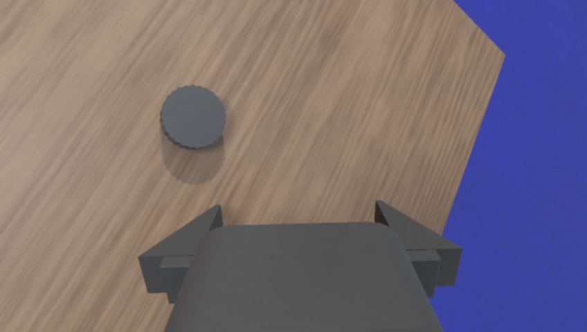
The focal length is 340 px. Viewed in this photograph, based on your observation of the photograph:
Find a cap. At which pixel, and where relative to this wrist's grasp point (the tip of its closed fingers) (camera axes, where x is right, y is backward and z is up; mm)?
[192,117], offset (-52, 3, 47)

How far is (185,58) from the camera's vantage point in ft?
0.591

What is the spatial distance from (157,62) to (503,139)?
0.909ft

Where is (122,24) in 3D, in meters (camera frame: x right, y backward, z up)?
(-0.085, -0.168, 0.070)

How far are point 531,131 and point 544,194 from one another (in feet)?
0.194

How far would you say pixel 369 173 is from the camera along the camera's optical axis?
0.226 m

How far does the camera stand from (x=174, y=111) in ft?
0.541

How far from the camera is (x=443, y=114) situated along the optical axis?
0.258 meters

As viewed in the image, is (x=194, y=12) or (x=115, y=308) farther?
(x=194, y=12)

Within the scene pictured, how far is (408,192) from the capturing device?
24.0 centimetres

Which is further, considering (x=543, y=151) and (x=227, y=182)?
(x=543, y=151)

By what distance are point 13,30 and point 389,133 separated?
212 mm

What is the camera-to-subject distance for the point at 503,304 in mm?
279

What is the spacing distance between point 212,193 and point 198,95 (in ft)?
0.169

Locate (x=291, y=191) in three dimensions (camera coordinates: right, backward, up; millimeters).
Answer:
(-1, -202, -15)

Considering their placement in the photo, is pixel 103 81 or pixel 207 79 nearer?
pixel 103 81

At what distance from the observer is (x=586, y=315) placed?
0.329 m

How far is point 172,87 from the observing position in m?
0.177
